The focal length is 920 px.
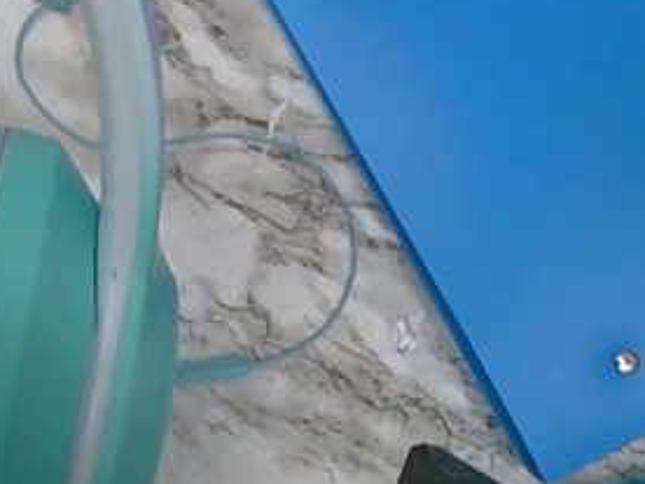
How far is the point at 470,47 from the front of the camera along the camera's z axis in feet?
1.01

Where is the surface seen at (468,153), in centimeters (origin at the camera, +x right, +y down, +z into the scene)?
(4.5, -2.7, 30.6)

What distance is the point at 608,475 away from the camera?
32.3 cm

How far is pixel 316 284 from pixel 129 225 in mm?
187

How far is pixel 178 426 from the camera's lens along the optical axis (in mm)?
303

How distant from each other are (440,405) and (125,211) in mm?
211

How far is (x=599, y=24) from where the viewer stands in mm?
312

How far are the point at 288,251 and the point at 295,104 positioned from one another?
48 millimetres

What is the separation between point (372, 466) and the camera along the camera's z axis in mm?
312

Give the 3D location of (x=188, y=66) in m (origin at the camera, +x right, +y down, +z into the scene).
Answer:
(-0.044, -0.057, 0.305)

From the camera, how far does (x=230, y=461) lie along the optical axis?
12.03 inches

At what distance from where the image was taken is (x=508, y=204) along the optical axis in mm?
305

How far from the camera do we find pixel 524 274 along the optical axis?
304 millimetres

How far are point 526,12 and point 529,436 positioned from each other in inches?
5.26

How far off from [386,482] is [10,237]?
0.22m

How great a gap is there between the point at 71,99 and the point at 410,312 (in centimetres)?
13.3

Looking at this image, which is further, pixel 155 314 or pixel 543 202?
pixel 543 202

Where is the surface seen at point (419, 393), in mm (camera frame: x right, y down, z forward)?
(32, 52, 315)

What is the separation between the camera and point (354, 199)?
0.31 m

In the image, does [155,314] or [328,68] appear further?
[328,68]
